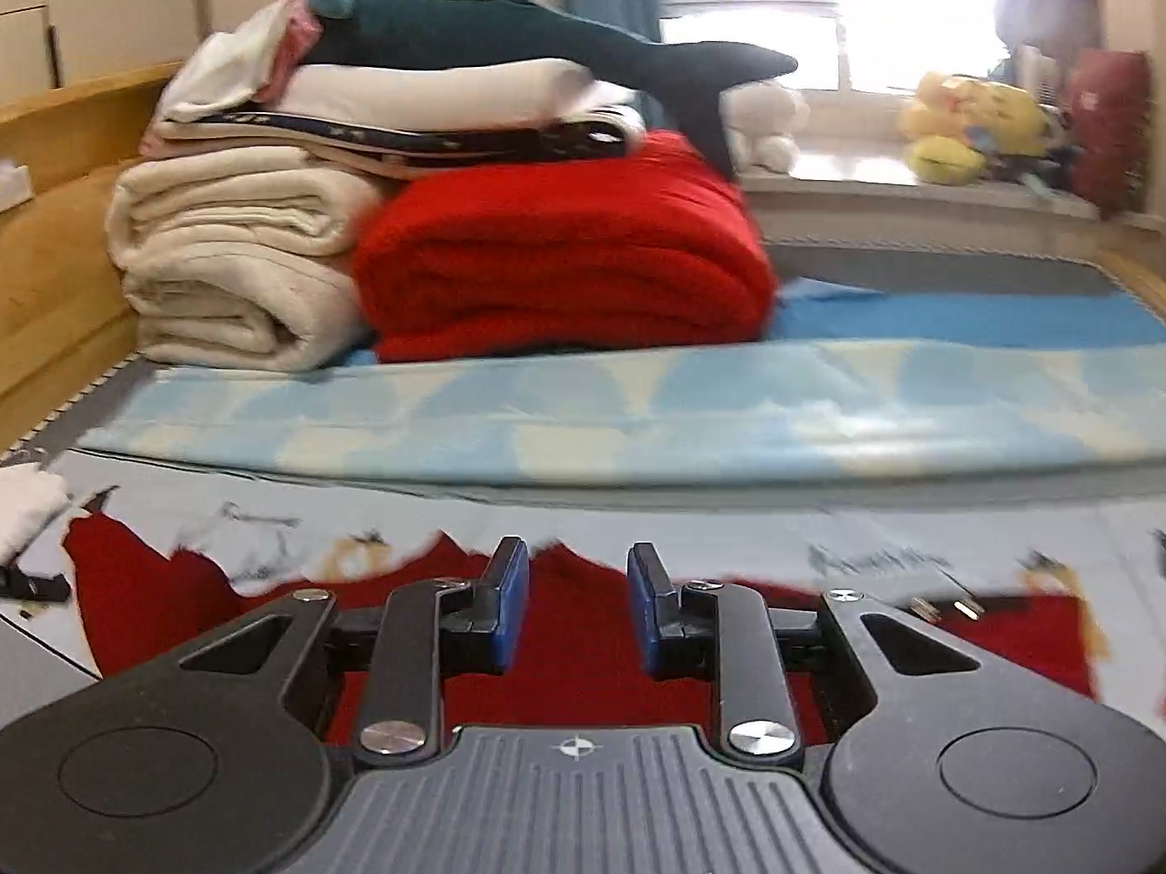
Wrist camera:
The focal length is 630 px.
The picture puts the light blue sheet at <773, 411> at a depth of 66.3 cm.
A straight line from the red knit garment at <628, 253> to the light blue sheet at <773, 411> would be 25.5 cm long.
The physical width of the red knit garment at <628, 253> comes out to 24.4 cm.
